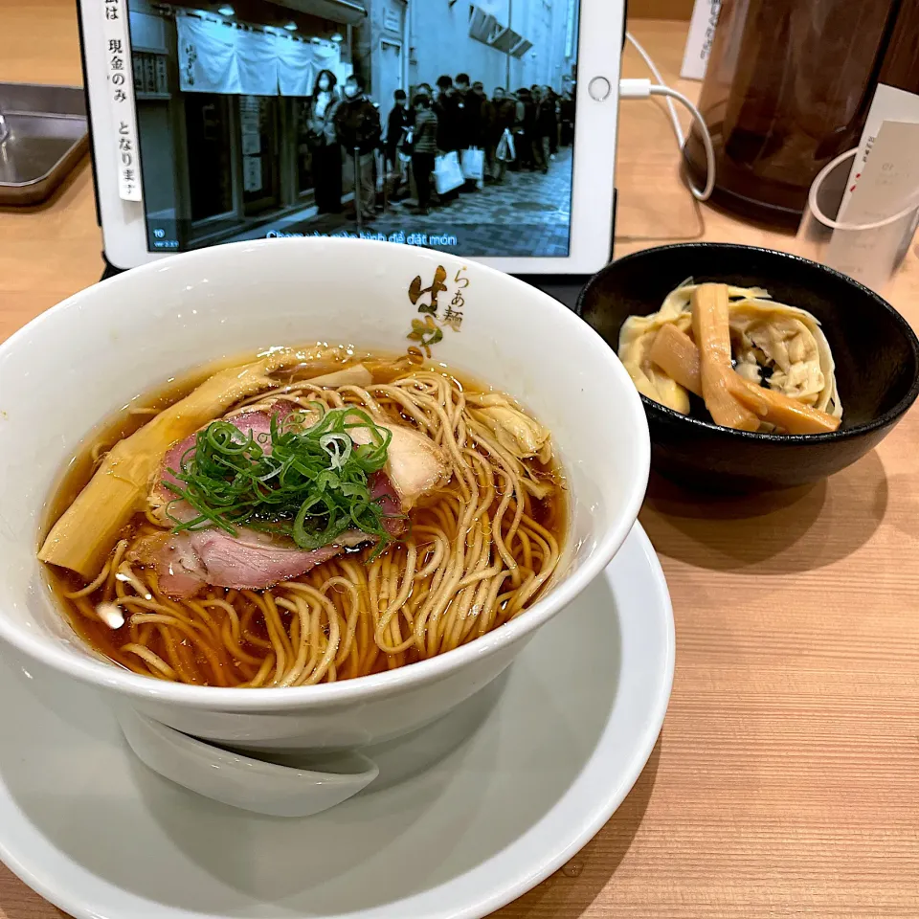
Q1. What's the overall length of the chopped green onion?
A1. About 6.6 centimetres

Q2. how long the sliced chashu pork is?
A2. About 9.6 centimetres

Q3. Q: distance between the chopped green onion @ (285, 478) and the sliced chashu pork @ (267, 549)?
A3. About 2.3 centimetres

